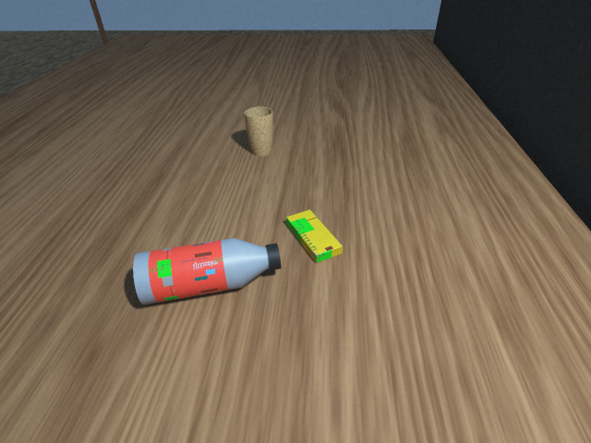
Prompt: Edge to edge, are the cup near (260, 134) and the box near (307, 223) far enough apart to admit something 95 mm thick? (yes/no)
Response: Yes.

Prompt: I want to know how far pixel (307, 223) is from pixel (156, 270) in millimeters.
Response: Around 202 mm.

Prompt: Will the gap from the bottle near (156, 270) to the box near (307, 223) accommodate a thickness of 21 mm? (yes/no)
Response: Yes.

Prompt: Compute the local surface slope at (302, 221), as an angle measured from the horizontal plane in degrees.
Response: Around 0 degrees.

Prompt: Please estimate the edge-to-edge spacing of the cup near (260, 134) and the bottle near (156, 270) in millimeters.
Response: Around 265 mm.

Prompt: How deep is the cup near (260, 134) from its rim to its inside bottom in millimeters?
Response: Around 73 mm.

